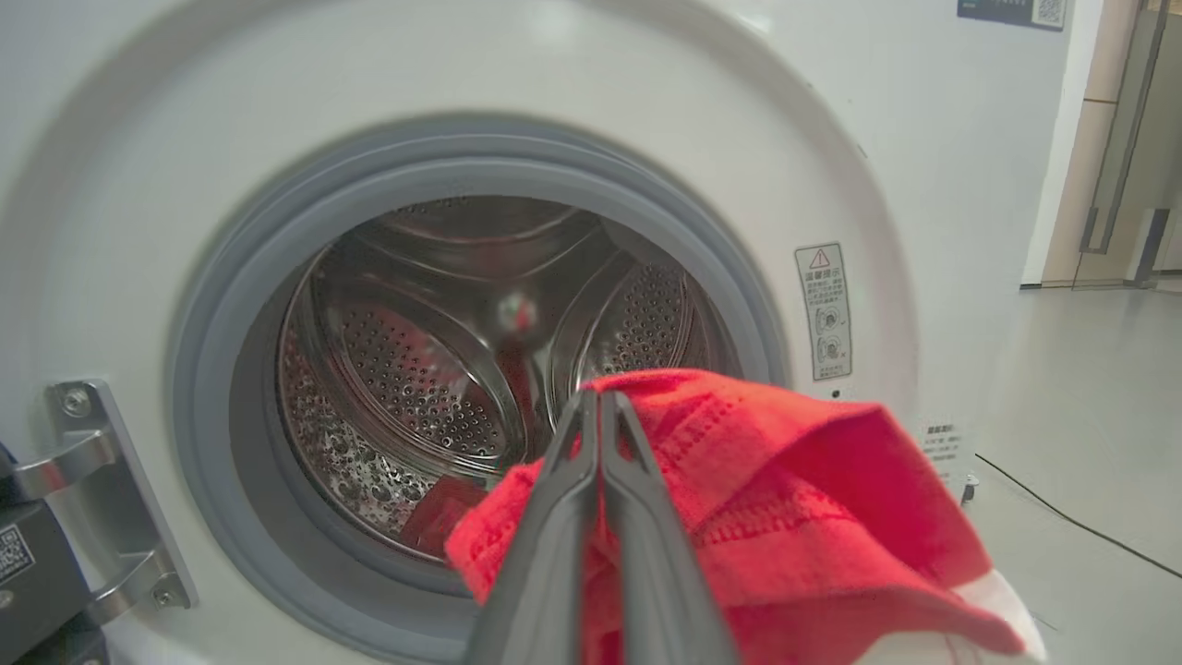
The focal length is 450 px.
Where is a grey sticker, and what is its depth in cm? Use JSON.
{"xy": [818, 259], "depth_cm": 23.2}
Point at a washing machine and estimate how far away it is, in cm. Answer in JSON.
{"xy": [728, 234], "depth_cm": 22.8}
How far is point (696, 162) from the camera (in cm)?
20.9
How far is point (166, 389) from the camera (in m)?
0.212
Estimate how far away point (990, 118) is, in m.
0.212
